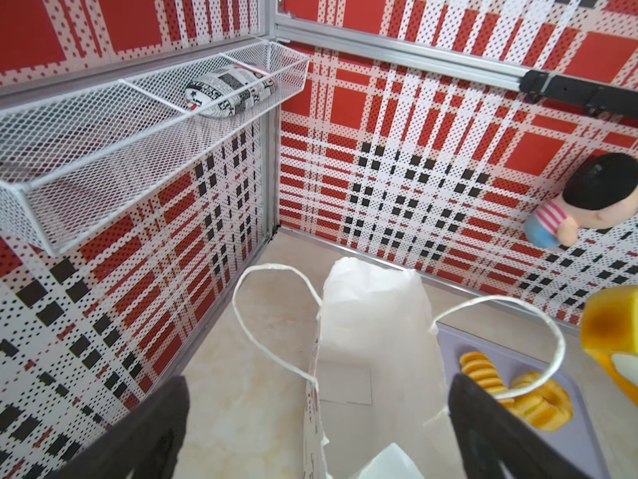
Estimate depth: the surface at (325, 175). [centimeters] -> 67.4 centimeters.
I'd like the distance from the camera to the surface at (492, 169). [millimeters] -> 545 millimeters.
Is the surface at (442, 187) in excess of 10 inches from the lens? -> Yep.
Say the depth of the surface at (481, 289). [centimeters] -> 75.0 centimeters.
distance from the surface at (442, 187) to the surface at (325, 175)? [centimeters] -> 27.4 centimeters.
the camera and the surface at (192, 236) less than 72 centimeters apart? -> Yep.
